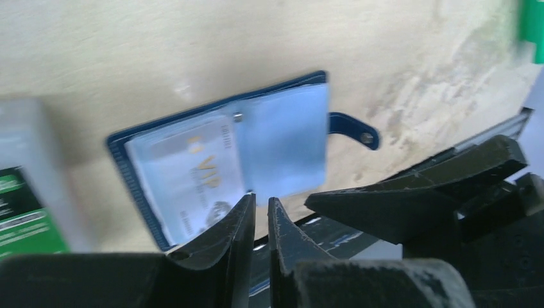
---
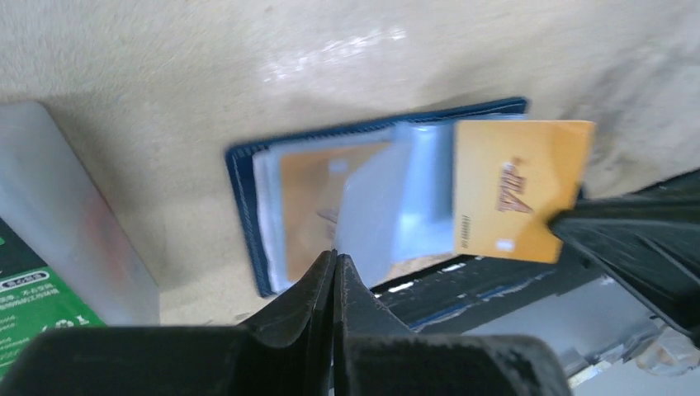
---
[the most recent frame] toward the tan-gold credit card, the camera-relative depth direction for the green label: farther
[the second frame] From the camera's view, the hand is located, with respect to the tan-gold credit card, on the left.
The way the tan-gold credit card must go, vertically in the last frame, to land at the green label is down.
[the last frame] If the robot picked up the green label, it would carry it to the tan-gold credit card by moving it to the right in the frame.
